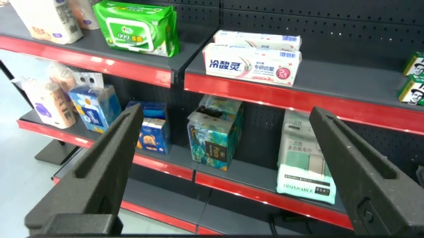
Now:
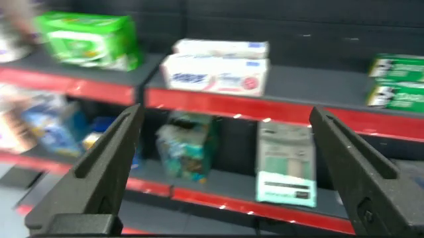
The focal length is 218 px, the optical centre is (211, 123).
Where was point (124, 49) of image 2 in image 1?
[166, 36]
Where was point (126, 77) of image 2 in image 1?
[167, 62]
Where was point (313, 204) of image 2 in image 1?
[332, 201]
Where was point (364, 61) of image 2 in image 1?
[399, 61]
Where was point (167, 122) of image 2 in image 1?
[197, 109]
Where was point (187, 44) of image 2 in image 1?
[225, 34]
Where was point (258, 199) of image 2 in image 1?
[278, 190]
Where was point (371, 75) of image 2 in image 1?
[407, 72]
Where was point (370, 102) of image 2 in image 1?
[405, 98]
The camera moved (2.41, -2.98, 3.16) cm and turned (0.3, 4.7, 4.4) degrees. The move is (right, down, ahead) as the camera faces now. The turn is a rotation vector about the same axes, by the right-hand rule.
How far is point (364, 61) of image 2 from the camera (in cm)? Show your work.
Match in image 1: (399, 61)
Lens distortion: small
With the camera's turn undone = (399, 61) rotated by (-0.3, -4.7, -4.4) degrees = (365, 53)
Shift in y = 53 - 61 = -8 px, too small to triangulate
Estimated depth ~ 50.1 cm
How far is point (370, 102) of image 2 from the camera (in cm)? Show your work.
Match in image 1: (405, 98)
Lens distortion: small
With the camera's turn undone = (405, 98) rotated by (-0.3, -4.7, -4.4) degrees = (373, 88)
Shift in y = 88 - 102 = -14 px
Pixels from centre = 88 - 123 = -35 px
Depth = (focal length * move down - pixels from centre * move ahead) / shift = (218 * (-2.98) - (-35) * 3.16) / (-14) = (-649.64 - (-110.6)) / (-14) = -539.04 / (-14) = 38.5 cm
